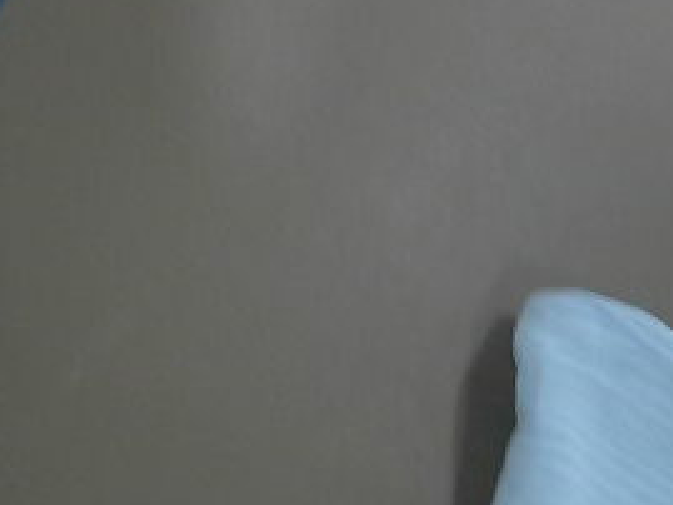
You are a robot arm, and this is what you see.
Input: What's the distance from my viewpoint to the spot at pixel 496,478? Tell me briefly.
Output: The distance from the camera to the spot at pixel 496,478 is 35.7 cm.
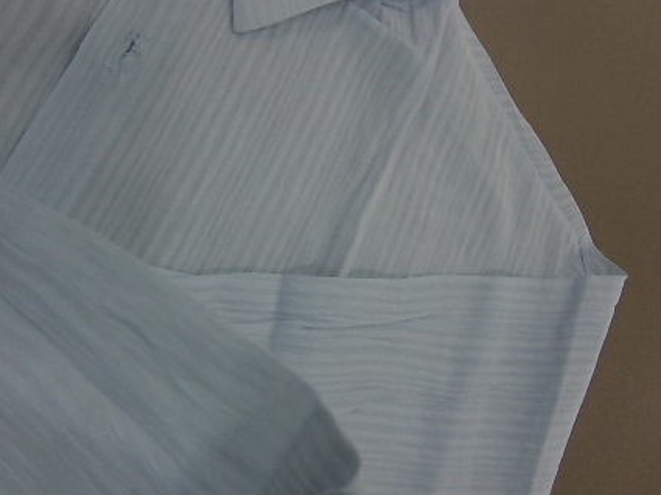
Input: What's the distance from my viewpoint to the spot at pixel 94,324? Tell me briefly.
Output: The distance from the camera to the spot at pixel 94,324 is 22.0 cm.
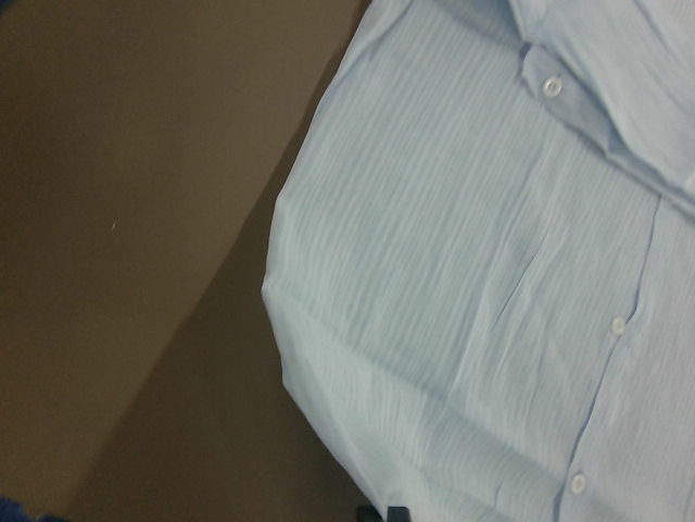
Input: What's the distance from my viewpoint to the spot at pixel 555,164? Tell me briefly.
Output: The distance from the camera to the spot at pixel 555,164 is 35.3 cm.
